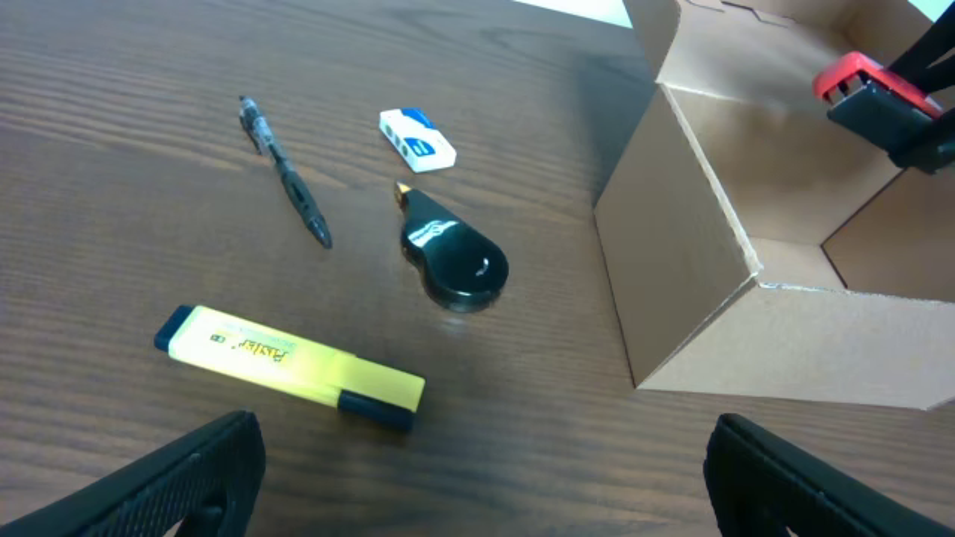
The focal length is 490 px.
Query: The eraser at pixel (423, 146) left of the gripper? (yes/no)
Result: Yes.
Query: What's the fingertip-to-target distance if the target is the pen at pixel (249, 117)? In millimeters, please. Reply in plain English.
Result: The separation between the fingertips and the pen at pixel (249, 117) measures 291 millimeters.
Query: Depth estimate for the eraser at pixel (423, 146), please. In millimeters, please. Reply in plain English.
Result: The eraser at pixel (423, 146) is at a depth of 315 millimeters.
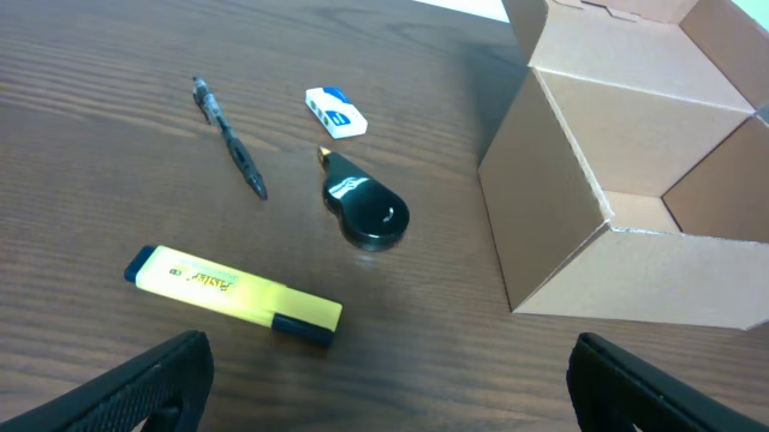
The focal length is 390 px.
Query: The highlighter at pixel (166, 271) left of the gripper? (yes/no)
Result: Yes.
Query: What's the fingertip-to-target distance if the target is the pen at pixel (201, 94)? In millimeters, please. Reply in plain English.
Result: The separation between the fingertips and the pen at pixel (201, 94) measures 291 millimeters.
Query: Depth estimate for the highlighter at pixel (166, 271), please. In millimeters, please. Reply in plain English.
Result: The highlighter at pixel (166, 271) is at a depth of 206 millimeters.
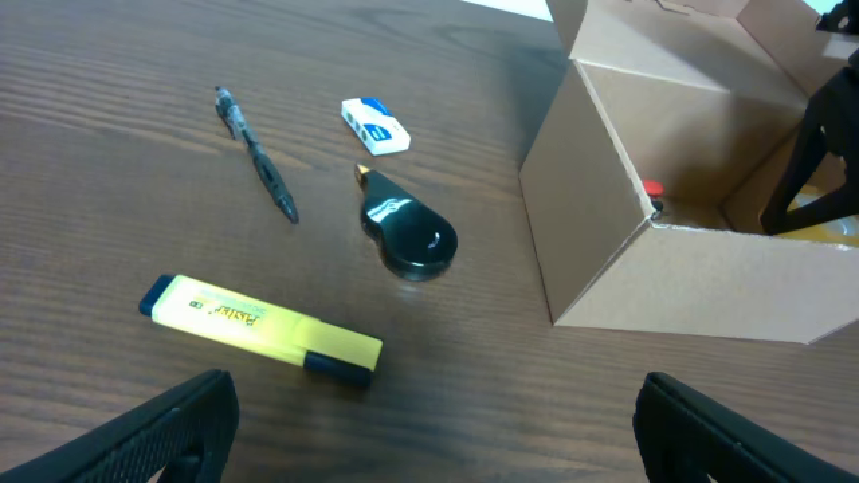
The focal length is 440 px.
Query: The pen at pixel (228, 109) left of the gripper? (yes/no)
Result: Yes.
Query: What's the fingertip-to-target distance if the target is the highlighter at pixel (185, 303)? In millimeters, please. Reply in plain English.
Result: The separation between the fingertips and the highlighter at pixel (185, 303) measures 162 millimeters.
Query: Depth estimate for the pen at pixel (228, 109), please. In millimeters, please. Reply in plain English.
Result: The pen at pixel (228, 109) is at a depth of 307 millimeters.
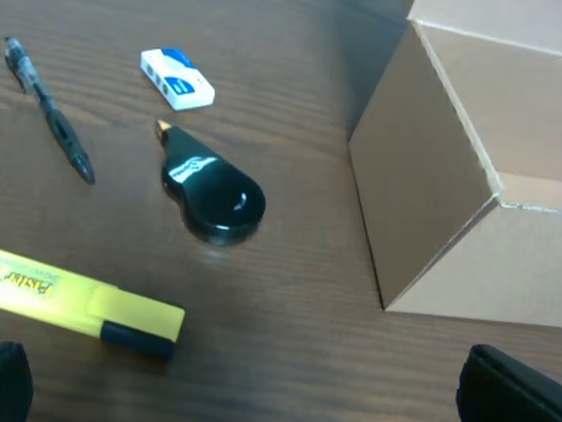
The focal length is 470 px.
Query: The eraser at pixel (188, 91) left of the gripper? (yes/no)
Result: Yes.
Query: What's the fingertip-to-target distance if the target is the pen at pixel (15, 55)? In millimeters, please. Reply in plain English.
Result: The separation between the fingertips and the pen at pixel (15, 55) measures 292 millimeters.
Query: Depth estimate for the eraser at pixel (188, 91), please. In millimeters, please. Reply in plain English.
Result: The eraser at pixel (188, 91) is at a depth of 313 millimeters.
